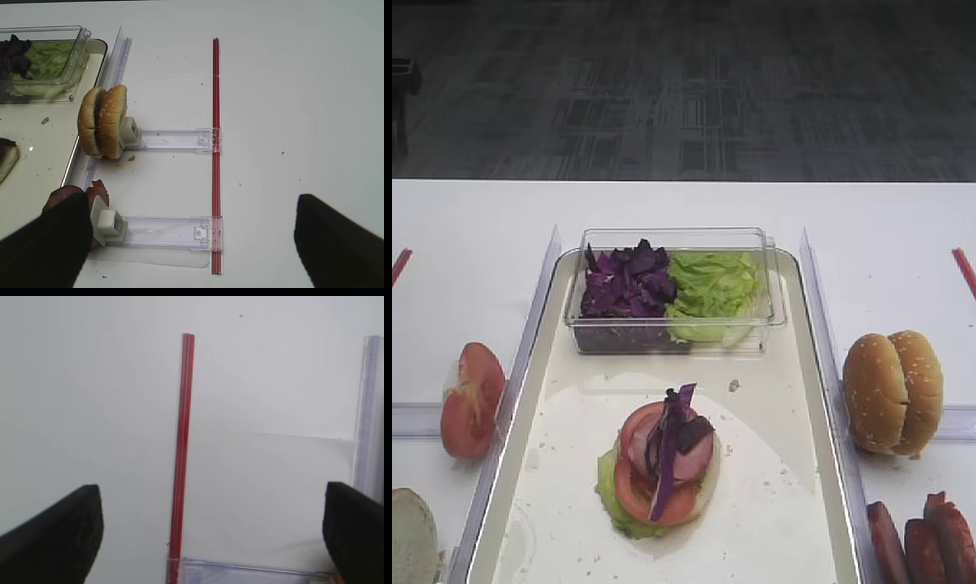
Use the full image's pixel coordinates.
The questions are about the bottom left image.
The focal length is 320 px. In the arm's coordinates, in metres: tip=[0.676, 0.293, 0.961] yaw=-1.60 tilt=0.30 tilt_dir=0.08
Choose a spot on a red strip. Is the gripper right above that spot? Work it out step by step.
Red strip: at (184, 452)
Where the gripper would land: (217, 446)
Gap right in the picture ≈ -0.031 m
Gap up in the picture ≈ -0.006 m
Picture right, in the arm's axes = (cos(yaw), sin(yaw)) = (cos(-1.60), sin(-1.60)) = (-0.029, -1.000)
Picture up, in the arm's axes = (-sin(yaw), cos(yaw)) = (1.000, -0.029)
Move = gap right × picture right + gap up × picture up = -0.031 × (-0.029, -1.000) + (-0.006) × (1.000, -0.029) = (-0.005, 0.031) m
Goal = tip + move = (0.676, 0.293) + (-0.005, 0.031) = (0.671, 0.324) m
Length of the move = √((-0.005)² + 0.031²) = 0.031 m
Lined up (within 0.02 m)? 0.031 ≥ 0.02, so no
